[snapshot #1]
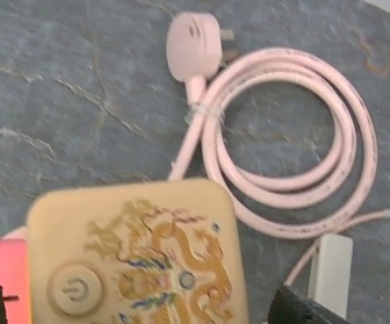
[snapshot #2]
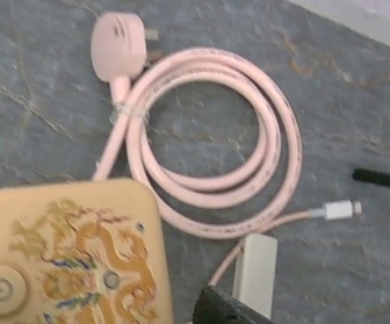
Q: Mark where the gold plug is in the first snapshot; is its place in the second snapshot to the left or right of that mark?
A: Left.
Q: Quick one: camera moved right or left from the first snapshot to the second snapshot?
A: Right.
